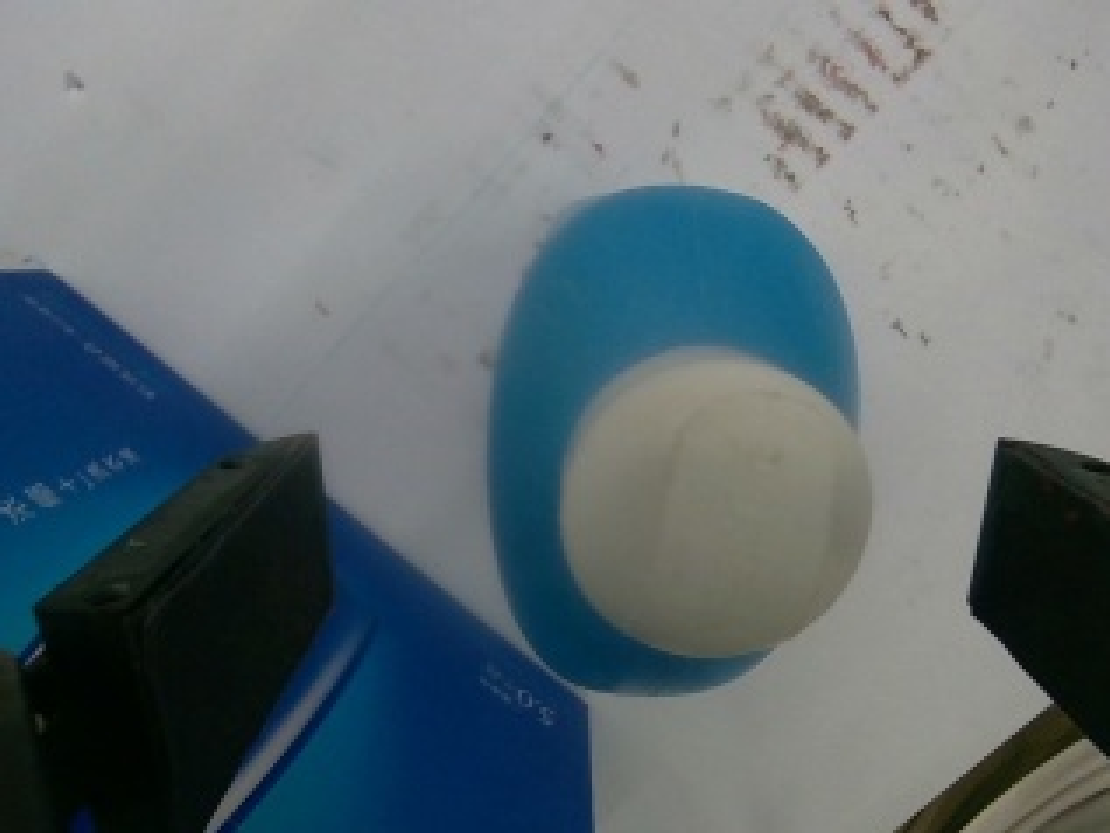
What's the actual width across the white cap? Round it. Edge to edge, the white cap spans 3 cm.
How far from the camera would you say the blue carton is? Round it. Along the camera's viewing axis, the blue carton is 18 cm out.
